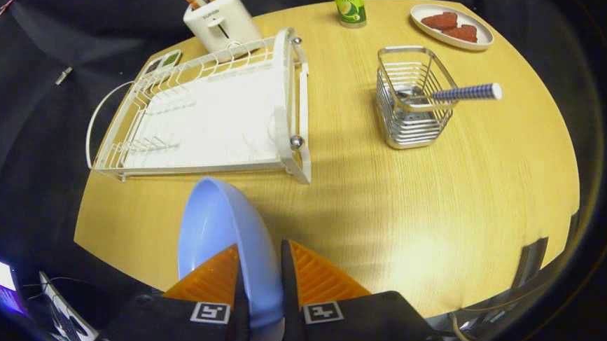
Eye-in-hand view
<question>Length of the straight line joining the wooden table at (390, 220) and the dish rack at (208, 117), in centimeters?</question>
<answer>about 33.3 cm</answer>
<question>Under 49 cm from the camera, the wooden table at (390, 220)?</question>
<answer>yes</answer>
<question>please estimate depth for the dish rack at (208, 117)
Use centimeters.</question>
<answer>about 36.1 cm</answer>
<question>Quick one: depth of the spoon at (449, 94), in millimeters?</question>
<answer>about 168 mm</answer>
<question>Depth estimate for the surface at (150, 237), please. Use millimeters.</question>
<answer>about 298 mm</answer>
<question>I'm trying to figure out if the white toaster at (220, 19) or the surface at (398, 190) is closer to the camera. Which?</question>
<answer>the surface at (398, 190)</answer>
